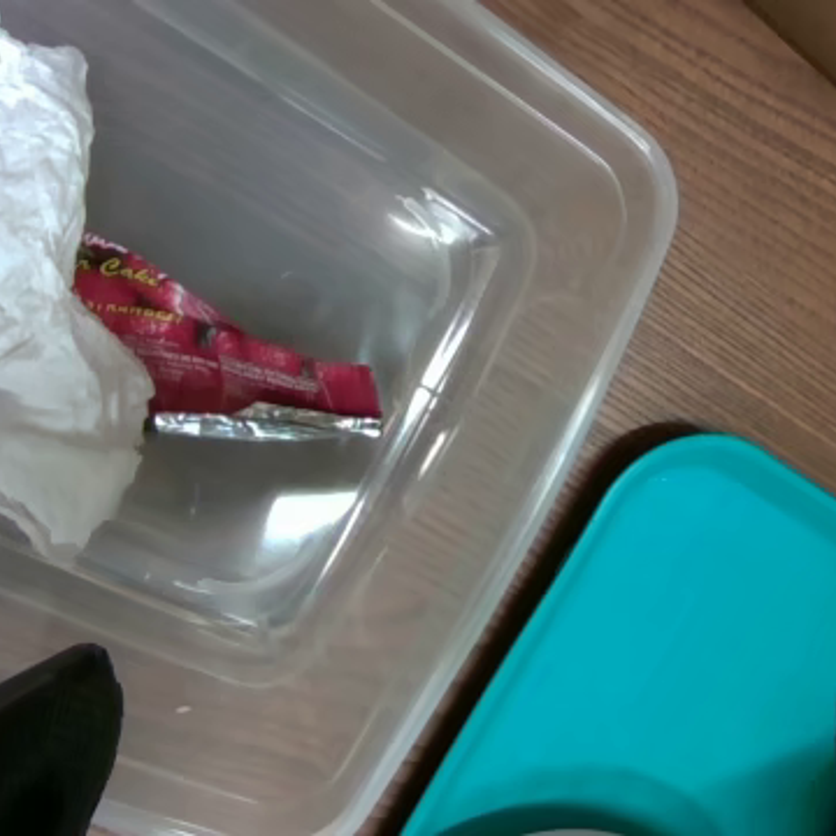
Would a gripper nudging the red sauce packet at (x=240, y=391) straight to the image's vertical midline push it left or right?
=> Right
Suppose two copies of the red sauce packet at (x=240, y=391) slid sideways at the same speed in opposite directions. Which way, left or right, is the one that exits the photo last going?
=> Right
